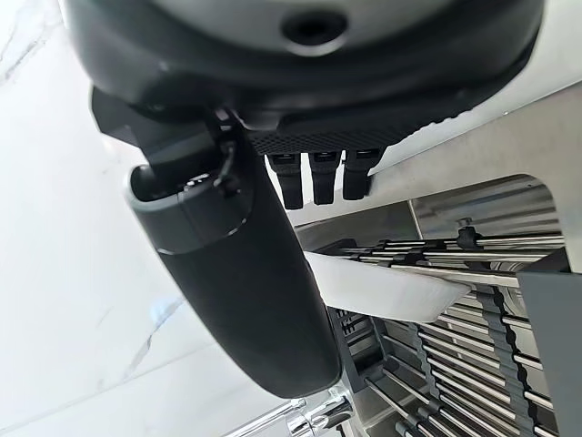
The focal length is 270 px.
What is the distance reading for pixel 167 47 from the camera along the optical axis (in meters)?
0.042

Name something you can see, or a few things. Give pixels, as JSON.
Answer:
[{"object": "dish", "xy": [383, 286]}]

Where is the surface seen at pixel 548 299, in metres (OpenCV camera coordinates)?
(0.087, 0.025, 0.093)

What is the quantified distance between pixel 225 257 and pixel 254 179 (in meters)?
0.018

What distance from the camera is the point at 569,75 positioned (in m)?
0.073

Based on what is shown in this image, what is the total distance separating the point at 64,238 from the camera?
0.435 meters

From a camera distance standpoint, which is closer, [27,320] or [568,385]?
[568,385]

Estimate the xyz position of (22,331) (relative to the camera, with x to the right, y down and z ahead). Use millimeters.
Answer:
(-408, 159, 414)

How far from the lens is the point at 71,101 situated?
446mm

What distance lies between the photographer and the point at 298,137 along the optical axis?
7.6cm

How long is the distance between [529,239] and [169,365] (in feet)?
1.685

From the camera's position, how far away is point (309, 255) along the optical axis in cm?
18.2

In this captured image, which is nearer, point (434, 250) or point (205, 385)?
point (434, 250)

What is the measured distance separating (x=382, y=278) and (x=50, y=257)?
50.6 centimetres

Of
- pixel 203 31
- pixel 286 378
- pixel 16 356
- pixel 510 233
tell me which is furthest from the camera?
pixel 16 356

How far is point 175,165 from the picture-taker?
57 millimetres

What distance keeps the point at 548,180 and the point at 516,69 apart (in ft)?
0.177

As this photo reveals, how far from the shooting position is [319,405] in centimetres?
40.6
